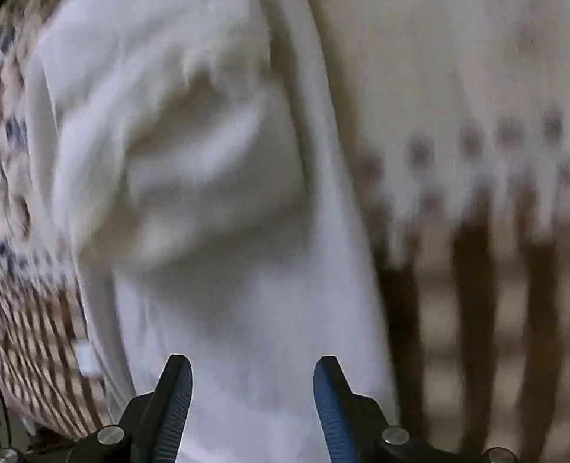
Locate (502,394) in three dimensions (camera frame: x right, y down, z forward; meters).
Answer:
(0.093, 0.064, 0.121)

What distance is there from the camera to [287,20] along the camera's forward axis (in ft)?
0.47

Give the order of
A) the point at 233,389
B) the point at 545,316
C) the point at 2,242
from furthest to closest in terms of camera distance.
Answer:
the point at 2,242, the point at 233,389, the point at 545,316

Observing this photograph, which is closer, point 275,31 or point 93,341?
point 275,31

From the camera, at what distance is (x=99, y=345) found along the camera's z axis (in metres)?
0.22

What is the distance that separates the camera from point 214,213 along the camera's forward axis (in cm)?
15.0

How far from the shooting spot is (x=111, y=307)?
0.730 feet

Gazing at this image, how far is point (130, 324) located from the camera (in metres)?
0.22

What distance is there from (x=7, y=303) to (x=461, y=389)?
469 millimetres

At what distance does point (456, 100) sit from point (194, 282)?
6.05 inches

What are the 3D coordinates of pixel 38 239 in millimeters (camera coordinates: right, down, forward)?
(-230, 2, 285)

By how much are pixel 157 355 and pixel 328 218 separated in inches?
5.48

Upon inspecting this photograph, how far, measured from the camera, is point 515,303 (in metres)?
0.12

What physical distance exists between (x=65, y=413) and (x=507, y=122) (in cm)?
43.1

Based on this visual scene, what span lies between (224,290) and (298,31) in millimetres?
128

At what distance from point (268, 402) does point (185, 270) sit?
0.273 feet

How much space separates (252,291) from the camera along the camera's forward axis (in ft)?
0.56

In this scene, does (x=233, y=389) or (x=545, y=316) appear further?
(x=233, y=389)

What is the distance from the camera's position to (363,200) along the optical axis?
149mm

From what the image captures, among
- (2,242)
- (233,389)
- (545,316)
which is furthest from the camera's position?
(2,242)

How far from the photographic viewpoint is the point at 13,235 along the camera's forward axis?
0.32m

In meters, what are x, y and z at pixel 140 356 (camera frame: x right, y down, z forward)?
(-0.095, 0.081, 0.216)

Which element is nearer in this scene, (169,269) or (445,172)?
(445,172)
